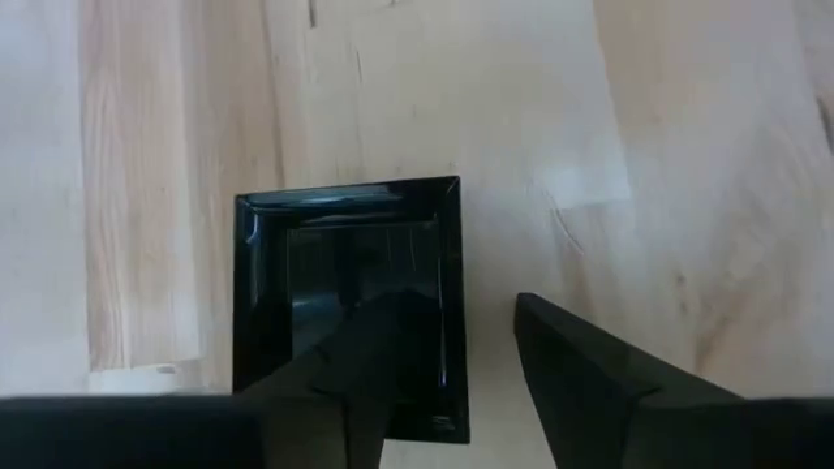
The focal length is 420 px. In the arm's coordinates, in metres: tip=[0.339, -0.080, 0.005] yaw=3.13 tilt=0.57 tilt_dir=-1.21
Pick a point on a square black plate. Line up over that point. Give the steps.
Square black plate: at (348, 242)
Going straight down, the gripper lands at: (462, 308)
Gap right in the image ≈ -0.028 m
Gap up in the image ≈ 0.017 m
Image right, in the arm's axes = (cos(yaw), sin(yaw)) = (cos(3.13), sin(3.13)) = (-1.000, 0.012)
Image up, in the arm's axes = (-sin(yaw), cos(yaw)) = (-0.012, -1.000)
Move = gap right × image right + gap up × image up = -0.028 × (-1.000, 0.012) + 0.017 × (-0.012, -1.000) = (0.028, -0.017) m
Target = tip + move = (0.339, -0.080) + (0.028, -0.017) = (0.367, -0.097) m
Length of the move = √(0.028² + (-0.017)²) = 0.033 m
Lined up to begin with (within 0.02 m)? 0.033 ≥ 0.02, so no
